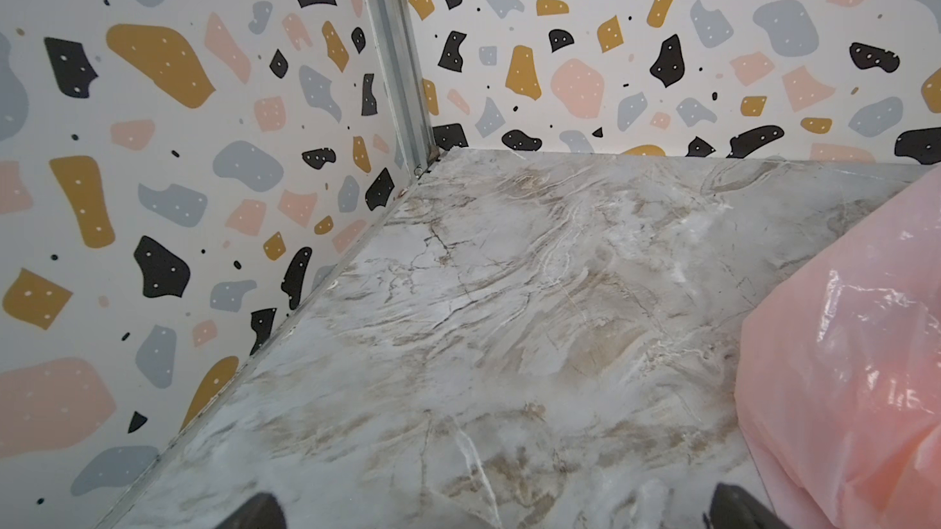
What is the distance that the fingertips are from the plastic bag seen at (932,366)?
6.3 in
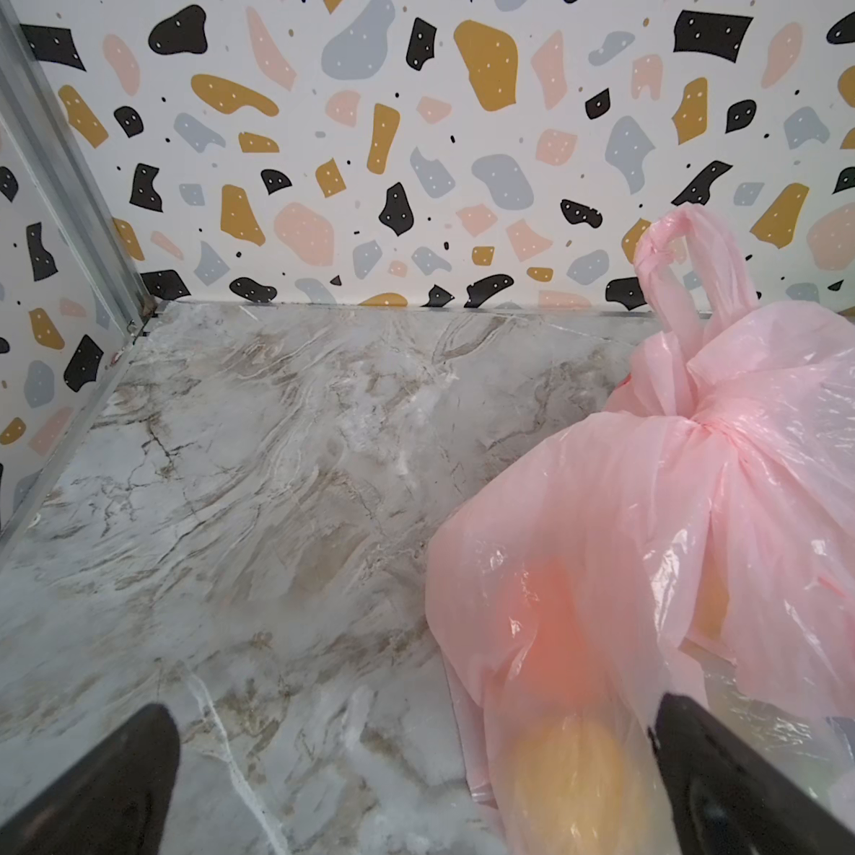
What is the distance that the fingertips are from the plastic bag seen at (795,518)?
5.6 in
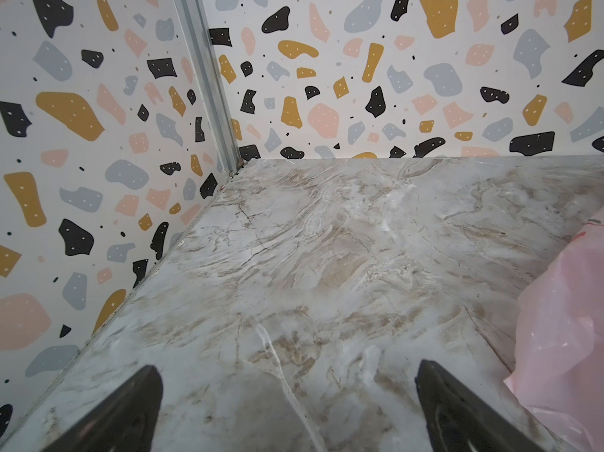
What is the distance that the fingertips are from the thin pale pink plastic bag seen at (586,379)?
8.0 in
